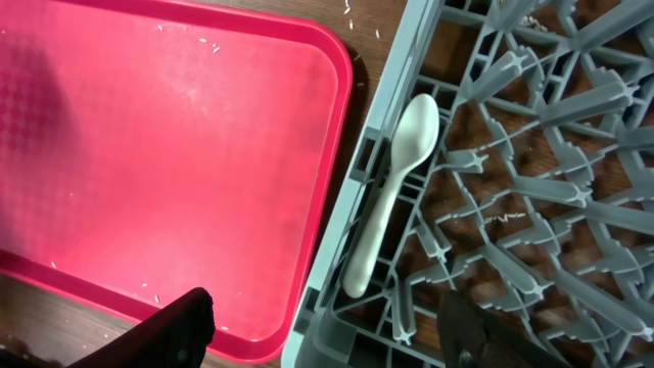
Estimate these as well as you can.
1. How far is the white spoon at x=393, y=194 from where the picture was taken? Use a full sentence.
The white spoon at x=393, y=194 lies at roughly 23.6 cm from the camera.
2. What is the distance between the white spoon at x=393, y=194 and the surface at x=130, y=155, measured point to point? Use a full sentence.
In the real scene, the white spoon at x=393, y=194 and the surface at x=130, y=155 are separated by 25.3 cm, point to point.
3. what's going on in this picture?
a pale spoon lies in the side compartment of a grey plastic dish rack, next to a red tray on a wooden surface, with dark gripper fingers at the bottom edge.
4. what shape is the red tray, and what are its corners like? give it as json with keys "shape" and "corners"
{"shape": "rectangular", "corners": "rounded"}
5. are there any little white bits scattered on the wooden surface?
yes, a few small white grain-like bits are on the wood.
